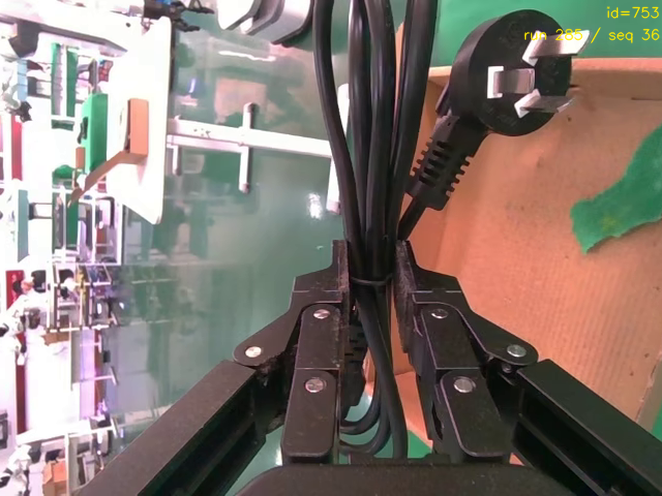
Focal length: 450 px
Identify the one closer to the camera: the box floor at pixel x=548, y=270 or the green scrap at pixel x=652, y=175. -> The green scrap.
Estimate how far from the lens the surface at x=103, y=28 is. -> 116.1 inches.
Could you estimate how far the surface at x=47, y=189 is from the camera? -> 139.6 inches.
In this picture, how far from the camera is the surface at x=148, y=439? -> 3.2 inches.
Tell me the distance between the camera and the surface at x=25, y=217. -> 137.9 inches.
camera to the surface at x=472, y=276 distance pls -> 13.4 inches.
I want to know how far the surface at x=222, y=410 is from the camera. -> 3.5 inches.
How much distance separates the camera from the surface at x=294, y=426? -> 3.3 inches.
